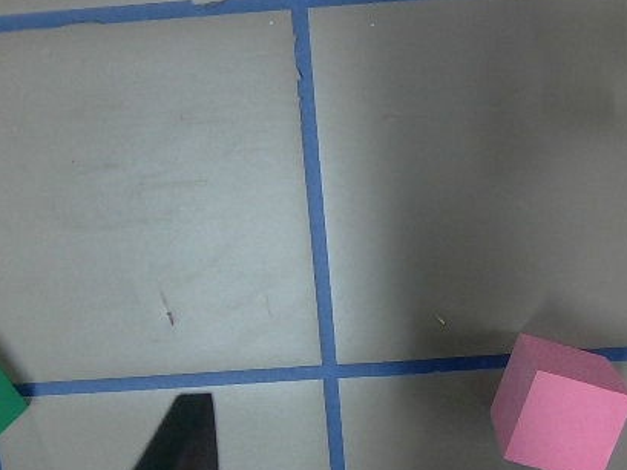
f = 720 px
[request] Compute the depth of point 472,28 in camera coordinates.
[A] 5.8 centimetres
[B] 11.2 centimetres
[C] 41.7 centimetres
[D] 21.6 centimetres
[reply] [C]
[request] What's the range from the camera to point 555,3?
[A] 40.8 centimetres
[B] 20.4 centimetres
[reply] [A]
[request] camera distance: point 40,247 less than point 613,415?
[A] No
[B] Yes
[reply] [A]
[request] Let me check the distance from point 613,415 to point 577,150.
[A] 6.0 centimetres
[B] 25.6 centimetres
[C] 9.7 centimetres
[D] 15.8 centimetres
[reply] [D]
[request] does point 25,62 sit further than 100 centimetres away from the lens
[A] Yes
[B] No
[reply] [B]
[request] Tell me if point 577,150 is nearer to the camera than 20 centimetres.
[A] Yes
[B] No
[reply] [B]
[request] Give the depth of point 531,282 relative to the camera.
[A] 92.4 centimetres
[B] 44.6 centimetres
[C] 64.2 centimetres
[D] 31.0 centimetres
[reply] [B]
